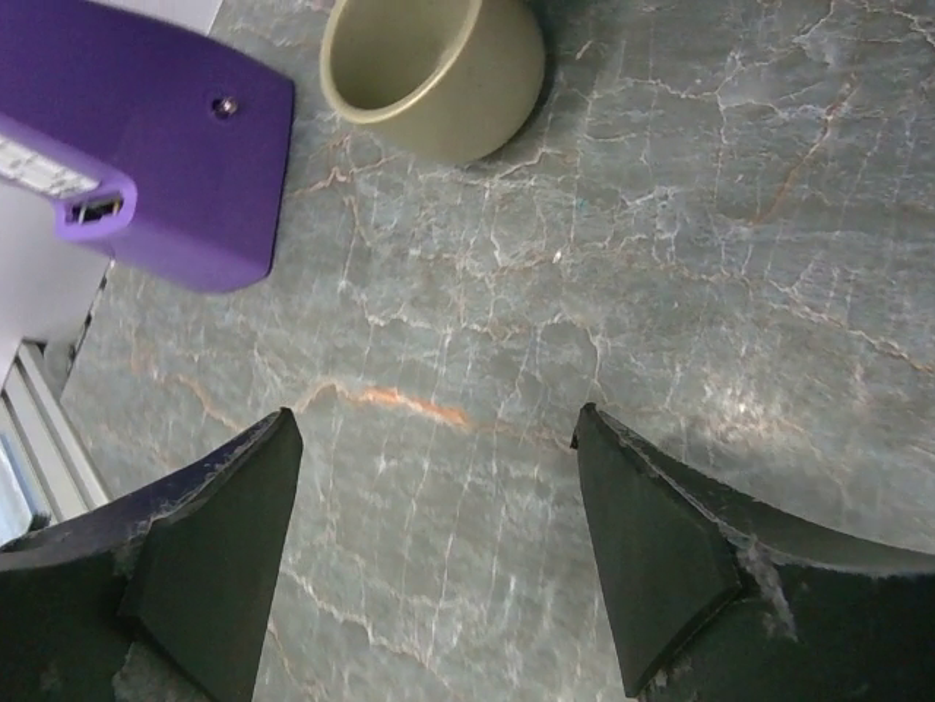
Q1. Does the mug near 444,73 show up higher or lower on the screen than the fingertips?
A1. higher

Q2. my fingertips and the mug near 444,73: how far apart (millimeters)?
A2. about 99 mm

